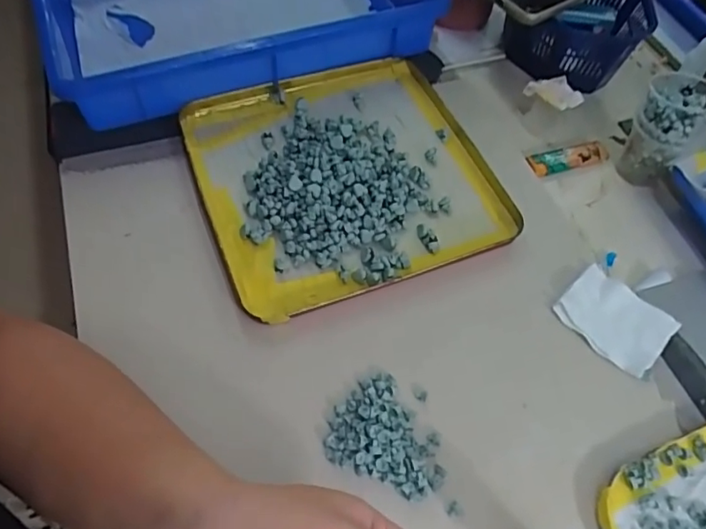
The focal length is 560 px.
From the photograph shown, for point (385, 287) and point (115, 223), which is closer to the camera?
point (385, 287)

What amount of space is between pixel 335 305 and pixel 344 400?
0.236 ft

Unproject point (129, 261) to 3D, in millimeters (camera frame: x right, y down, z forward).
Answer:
(-182, -3, 455)

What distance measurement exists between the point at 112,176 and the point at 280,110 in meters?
0.168

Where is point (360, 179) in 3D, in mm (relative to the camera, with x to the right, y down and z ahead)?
(6, -72, 473)

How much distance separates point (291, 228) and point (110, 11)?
14.67 inches

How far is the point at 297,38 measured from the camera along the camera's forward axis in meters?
0.508

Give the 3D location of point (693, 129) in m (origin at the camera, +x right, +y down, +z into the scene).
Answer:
(0.286, -0.113, 0.469)

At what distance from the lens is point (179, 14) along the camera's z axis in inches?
25.63

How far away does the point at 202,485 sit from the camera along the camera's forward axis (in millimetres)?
265

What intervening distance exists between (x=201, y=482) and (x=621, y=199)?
1.439 ft

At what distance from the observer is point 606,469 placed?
36.9cm

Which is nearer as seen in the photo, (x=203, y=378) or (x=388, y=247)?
(x=203, y=378)

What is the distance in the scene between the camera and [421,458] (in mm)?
365

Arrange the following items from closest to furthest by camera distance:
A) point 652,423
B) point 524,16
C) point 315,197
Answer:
point 652,423
point 315,197
point 524,16

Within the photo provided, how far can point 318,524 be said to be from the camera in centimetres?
24.6

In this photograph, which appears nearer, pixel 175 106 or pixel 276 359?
pixel 276 359

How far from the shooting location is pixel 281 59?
21.18 inches

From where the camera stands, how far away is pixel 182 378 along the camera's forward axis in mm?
404

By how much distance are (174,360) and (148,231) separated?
119 millimetres

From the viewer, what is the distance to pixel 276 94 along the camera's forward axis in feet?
1.820

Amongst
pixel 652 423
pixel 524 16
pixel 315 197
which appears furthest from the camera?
pixel 524 16

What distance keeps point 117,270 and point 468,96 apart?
0.399 metres
